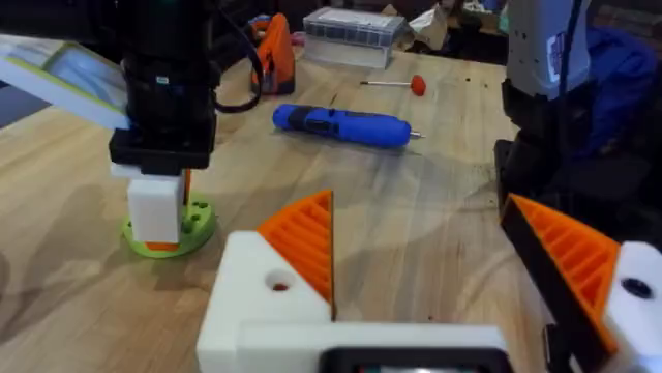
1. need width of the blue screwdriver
4.1cm.
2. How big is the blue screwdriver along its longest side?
23.5cm.
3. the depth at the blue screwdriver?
52.9cm.
